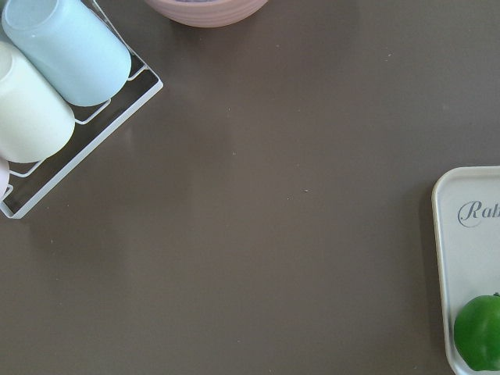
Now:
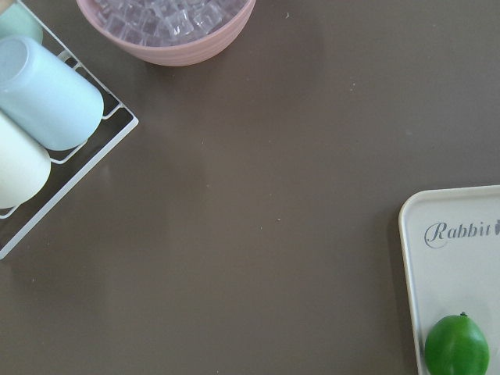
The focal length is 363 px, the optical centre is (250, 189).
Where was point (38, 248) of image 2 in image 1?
[58, 210]
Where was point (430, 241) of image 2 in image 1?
[463, 219]
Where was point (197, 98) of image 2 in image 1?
[224, 63]
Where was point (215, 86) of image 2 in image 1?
[243, 50]
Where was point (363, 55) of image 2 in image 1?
[401, 23]
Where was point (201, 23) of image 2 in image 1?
out of view
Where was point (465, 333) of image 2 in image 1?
[498, 313]
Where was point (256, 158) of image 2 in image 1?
[284, 127]
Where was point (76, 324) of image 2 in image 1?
[95, 289]
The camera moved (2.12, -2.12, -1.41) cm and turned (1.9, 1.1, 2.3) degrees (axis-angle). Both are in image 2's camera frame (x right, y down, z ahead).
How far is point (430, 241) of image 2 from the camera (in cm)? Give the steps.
Same point in image 1: (463, 219)
Lens distortion: small
Without the rotation = (463, 219) rotated by (-1.9, -1.1, -2.3) degrees = (456, 222)
Disparity in x = 456 - 430 = 26 px
Pixels from centre = 456 - 250 = 206 px
Depth = (focal length × move right - pixels from centre × move ahead) / disparity = (363 × 2.12 - 206 × (-1.41)) / 26 = (769.56 - (-290.46)) / 26 = 1060.02 / 26 = 40.8 cm
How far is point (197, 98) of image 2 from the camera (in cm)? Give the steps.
Same point in image 1: (224, 63)
Lens distortion: small
Without the rotation = (224, 63) rotated by (-1.9, -1.1, -2.3) degrees = (213, 77)
Disparity in y = 77 - 98 = -21 px
Pixels from centre = 77 - 189 = -112 px
Depth = (focal length × move down - pixels from centre × move ahead) / disparity = (363 × (-2.12) - (-112) × (-1.41)) / (-21) = (-769.56 - 157.92) / (-21) = -927.48 / (-21) = 44.2 cm
